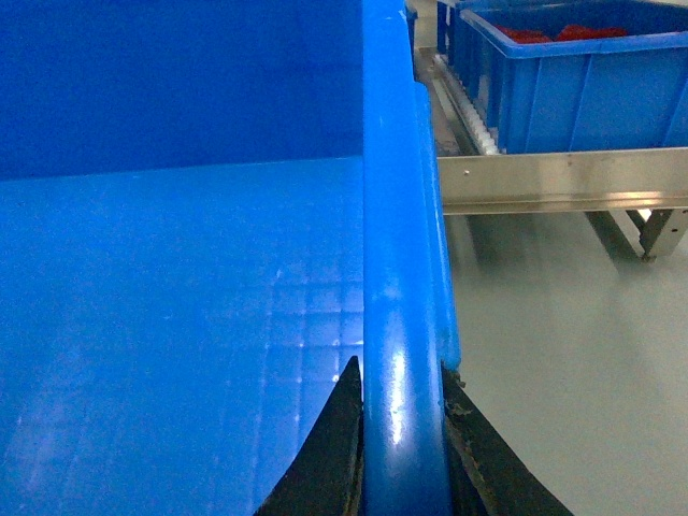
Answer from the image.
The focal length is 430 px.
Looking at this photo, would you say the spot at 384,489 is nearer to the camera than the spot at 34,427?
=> yes
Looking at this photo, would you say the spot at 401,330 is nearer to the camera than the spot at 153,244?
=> yes
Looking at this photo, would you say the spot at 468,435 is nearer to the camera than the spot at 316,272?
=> yes
